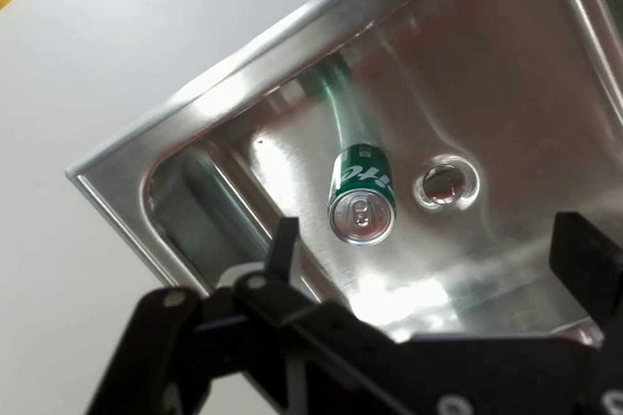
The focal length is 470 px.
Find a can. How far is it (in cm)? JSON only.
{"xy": [360, 203], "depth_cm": 37.4}
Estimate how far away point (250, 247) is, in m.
0.470
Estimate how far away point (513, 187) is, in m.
0.466
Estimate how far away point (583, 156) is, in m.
0.444
